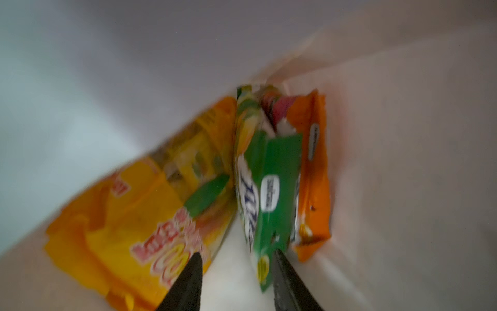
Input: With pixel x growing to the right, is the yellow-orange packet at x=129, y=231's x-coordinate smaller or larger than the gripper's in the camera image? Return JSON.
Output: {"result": "smaller"}
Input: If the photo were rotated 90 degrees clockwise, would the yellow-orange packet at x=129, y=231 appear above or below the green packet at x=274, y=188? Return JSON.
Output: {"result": "above"}
